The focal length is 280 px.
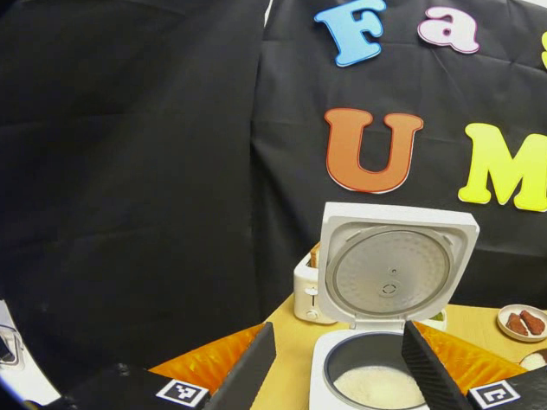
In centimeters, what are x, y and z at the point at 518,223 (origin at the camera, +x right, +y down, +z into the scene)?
(75.7, 6.7, 61.0)

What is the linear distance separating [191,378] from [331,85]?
92.3 centimetres

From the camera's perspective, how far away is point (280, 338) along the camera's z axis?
22.92 inches

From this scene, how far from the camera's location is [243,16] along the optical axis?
0.756 meters

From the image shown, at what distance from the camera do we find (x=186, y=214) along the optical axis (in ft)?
2.642

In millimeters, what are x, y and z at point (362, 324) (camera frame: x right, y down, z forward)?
(141, 237, 418)

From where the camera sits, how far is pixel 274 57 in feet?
2.807

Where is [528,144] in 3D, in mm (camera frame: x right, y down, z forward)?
(774, -230, 567)

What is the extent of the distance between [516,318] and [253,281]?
2.979 feet

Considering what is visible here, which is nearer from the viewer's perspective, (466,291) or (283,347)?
(283,347)

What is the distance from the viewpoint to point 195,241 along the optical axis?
83.3cm

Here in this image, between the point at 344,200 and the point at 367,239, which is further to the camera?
the point at 344,200

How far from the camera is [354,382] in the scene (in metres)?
0.358

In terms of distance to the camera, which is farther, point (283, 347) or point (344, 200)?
point (344, 200)

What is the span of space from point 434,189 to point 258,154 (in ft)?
1.956

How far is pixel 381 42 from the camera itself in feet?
2.356

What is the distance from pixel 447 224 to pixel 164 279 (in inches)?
30.27

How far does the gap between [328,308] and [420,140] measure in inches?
25.24

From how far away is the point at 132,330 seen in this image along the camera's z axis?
2.294 ft

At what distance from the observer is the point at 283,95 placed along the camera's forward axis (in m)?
0.871

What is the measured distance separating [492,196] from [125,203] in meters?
1.080
